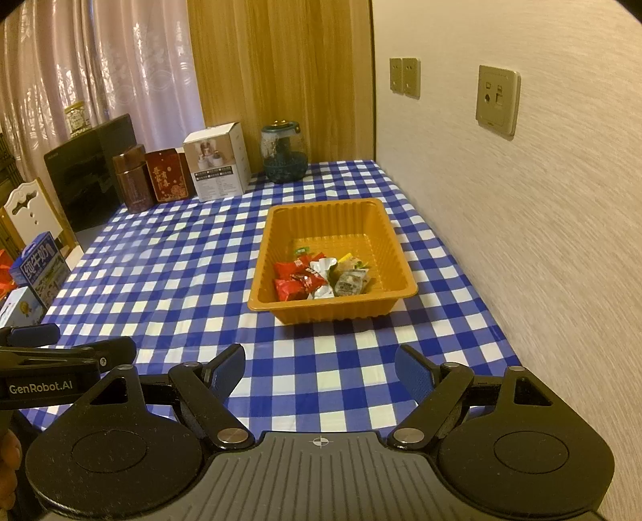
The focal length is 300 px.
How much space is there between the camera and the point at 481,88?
30.9 centimetres

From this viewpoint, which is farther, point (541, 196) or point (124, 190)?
point (124, 190)

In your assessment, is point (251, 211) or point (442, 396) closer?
point (442, 396)

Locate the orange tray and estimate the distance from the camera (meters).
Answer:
(281, 229), 0.562 meters

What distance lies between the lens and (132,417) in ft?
0.181

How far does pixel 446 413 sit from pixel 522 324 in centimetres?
35.5

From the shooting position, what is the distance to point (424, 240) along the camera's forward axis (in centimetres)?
54.8

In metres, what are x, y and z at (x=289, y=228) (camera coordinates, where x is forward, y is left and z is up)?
(0.577, 0.059, 0.094)

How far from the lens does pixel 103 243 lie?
0.663m

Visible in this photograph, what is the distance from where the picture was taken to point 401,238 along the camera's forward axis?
564mm

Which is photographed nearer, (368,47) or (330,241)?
(330,241)

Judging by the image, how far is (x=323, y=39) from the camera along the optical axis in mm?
641

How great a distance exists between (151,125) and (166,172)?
3.486 ft

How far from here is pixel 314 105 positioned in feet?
2.535

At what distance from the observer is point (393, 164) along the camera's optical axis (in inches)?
30.04

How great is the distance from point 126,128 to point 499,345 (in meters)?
1.393

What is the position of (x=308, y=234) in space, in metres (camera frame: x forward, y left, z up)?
(0.583, 0.022, 0.082)

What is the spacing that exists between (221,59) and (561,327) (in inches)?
37.05
